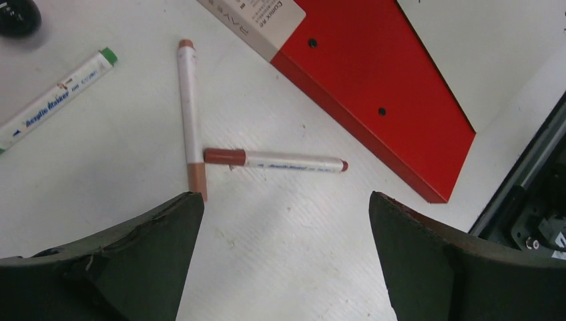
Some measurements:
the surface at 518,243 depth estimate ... 33.5 cm.
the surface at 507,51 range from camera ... 32.5 cm.
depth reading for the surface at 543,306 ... 5.1 cm.
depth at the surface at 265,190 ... 24.4 cm.
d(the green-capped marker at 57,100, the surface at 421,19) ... 31.6 cm.
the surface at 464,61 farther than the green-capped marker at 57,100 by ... 11.3 cm.
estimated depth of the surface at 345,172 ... 26.9 cm.
